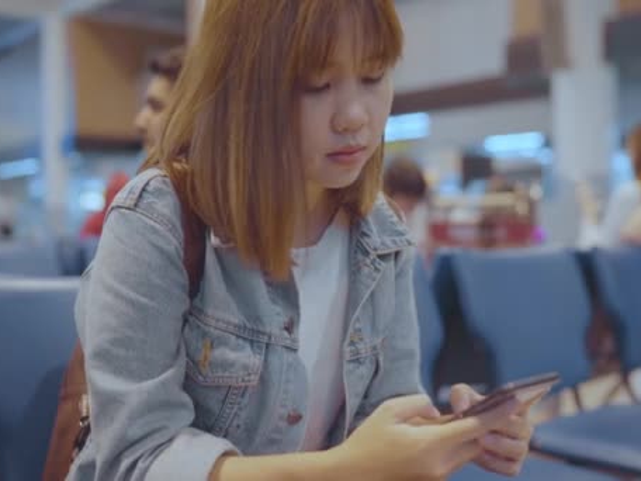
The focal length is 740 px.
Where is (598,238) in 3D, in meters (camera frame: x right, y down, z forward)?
(1.48, -0.01, 3.96)

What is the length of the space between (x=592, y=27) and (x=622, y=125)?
385 cm

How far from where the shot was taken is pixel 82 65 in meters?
9.79

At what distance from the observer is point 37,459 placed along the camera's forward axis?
4.11 feet

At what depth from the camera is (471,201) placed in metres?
6.18

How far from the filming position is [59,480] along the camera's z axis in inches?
37.4

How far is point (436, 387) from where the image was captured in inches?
86.0

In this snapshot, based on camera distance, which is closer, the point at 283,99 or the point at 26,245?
the point at 283,99

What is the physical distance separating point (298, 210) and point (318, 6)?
0.24m

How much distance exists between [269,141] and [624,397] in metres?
3.69

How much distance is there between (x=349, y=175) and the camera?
0.91 meters

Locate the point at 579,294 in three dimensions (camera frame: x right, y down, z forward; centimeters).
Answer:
(79, 17, 227)

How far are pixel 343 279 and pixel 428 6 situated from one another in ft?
30.1

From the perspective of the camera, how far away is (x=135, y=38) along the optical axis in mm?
10369

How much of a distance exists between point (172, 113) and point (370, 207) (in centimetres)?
32

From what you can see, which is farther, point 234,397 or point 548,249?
point 548,249

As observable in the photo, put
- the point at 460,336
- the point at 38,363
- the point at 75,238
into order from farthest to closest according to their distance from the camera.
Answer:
the point at 75,238 > the point at 460,336 > the point at 38,363

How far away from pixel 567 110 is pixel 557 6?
2.19m

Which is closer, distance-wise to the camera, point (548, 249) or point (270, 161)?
point (270, 161)

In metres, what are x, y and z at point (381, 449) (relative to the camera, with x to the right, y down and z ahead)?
(0.06, 0.22, 0.77)

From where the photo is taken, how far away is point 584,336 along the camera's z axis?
2.23 metres

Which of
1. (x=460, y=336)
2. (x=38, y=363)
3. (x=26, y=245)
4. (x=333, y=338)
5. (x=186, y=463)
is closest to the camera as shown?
(x=186, y=463)

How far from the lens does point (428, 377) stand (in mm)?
1975
